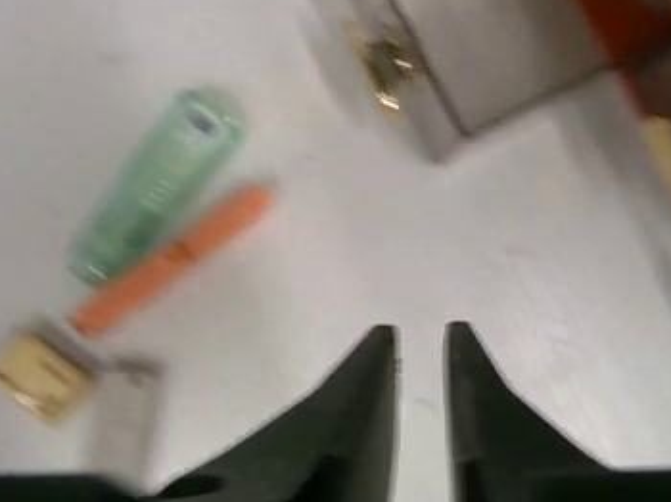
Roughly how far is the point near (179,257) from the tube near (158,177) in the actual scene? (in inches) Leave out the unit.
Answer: 1.4
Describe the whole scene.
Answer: A blurry view looks down on a pale surface, with two dark gripper fingers at the bottom edge. On the left lie a translucent green object and a slim orange stick, with a small yellowish block and a greyish item below them. At the top right is a grey box-like object with a shiny gold-coloured metal fitting, next to something reddish-orange.
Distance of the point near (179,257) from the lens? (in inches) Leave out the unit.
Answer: 11.5
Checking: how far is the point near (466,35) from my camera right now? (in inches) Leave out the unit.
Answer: 12.2
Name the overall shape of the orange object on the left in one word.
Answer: Cylindrical
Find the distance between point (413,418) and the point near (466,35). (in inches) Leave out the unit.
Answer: 6.3
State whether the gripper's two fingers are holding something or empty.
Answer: Empty
